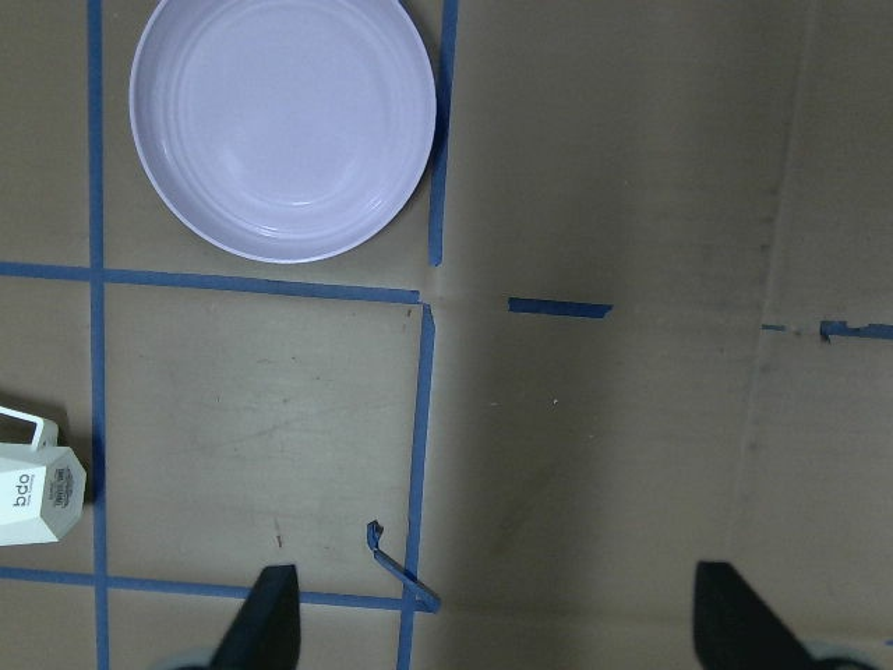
Up or down, and how much, to bring the fingers in line with the plate at [283, 115] in the wrist camera picture? No need to be exact. Tell me briefly. -> It's 18 cm up.
Measure the sideways offset of the cup at [42, 473] from the jaws. No need to be exact. Tell me briefly. -> About 29 cm to the left, I think.
How far past the fingertips, in the pointing direction, is the cup at [42, 473]? No need to be exact. Tell me briefly. -> I'd say 27 cm.
